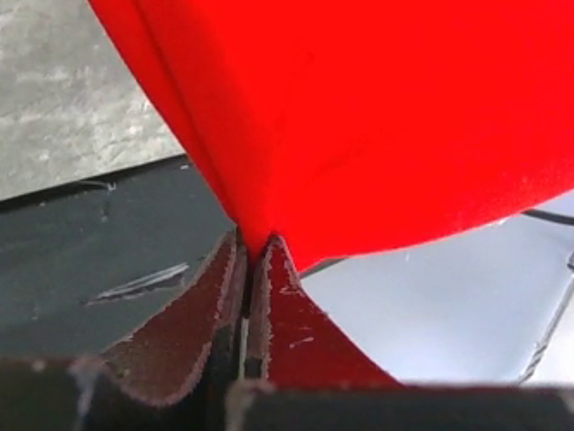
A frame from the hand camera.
Q1. Estimate the camera's range to point column 285, row 306. Roughly is fine.
A1. 101 millimetres.

Q2. Need depth of point column 138, row 192 from the camera. Roughly is fine.
A2. 330 millimetres.

Q3. Point column 323, row 12 or point column 162, row 193, which one's closer?
A3. Point column 323, row 12.

Q4. Could you estimate how far point column 423, row 297 is from the camera? Roughly is fine.
A4. 621 millimetres.

